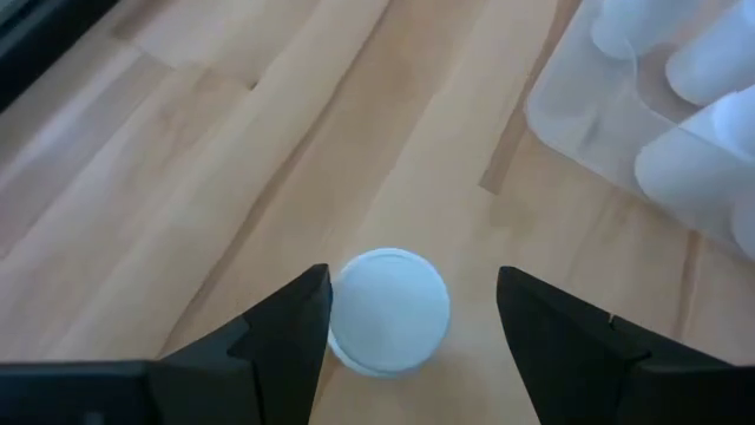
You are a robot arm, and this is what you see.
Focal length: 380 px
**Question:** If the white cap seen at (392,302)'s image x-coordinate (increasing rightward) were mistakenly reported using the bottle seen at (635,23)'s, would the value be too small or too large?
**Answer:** Too large.

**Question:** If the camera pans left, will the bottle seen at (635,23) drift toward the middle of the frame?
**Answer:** No.

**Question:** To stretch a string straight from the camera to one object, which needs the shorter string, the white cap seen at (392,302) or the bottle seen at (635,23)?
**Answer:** The white cap.

